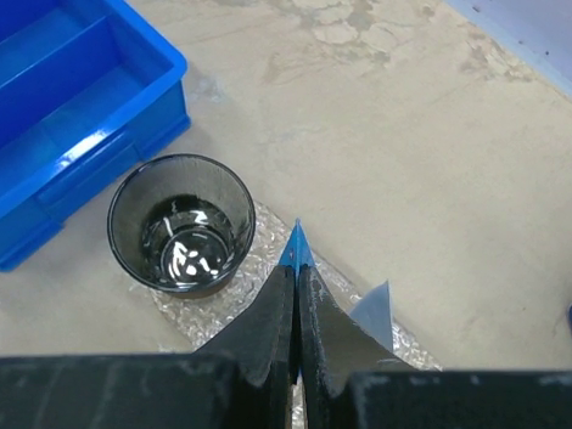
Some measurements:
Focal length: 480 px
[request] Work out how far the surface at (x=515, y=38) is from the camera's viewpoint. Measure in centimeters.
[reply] 50.0 centimeters
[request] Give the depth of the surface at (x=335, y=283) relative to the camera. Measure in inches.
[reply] 15.1 inches
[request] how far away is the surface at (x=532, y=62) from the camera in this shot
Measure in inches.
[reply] 19.0 inches
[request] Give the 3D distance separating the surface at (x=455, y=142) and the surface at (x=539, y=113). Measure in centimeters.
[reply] 9.9 centimeters
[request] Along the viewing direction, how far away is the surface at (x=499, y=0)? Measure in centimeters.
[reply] 49.3 centimeters
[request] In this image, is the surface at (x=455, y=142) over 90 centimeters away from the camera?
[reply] no
